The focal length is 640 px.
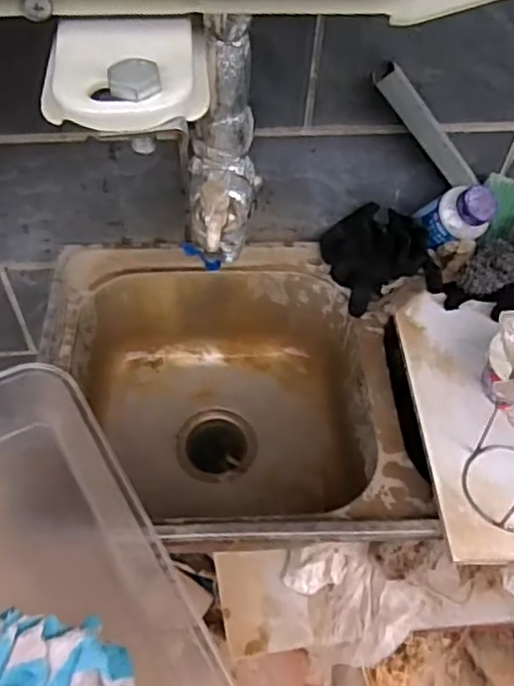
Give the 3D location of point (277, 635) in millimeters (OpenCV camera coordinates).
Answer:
(29, 415, 922)

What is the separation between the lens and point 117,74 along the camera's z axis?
213 millimetres

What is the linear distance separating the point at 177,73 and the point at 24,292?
2.414 ft

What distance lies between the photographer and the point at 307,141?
0.750 meters

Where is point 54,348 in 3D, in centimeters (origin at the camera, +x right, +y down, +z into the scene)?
(-23.6, 0.7, 73.9)

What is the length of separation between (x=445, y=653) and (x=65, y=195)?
1.011m

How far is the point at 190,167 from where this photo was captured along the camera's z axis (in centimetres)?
73.1

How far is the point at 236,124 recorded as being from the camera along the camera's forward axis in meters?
0.672

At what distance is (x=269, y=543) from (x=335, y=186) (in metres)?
0.436

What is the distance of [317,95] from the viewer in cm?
69.9

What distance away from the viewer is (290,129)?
2.398 feet

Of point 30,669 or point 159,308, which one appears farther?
point 159,308

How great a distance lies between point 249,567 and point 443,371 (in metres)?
0.444

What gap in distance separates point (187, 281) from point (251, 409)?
0.657ft

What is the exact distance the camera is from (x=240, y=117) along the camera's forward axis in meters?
0.670

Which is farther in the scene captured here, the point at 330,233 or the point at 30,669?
the point at 330,233

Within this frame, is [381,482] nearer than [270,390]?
Yes

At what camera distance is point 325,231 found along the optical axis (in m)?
0.848

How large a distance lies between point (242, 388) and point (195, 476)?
0.478 feet

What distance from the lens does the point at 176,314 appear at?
90.2cm

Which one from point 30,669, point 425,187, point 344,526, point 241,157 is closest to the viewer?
point 30,669

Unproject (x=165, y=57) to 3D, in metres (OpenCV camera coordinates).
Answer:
(-0.033, -0.103, 0.229)

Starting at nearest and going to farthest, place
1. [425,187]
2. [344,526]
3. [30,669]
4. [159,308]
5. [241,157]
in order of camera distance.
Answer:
[30,669]
[344,526]
[241,157]
[425,187]
[159,308]
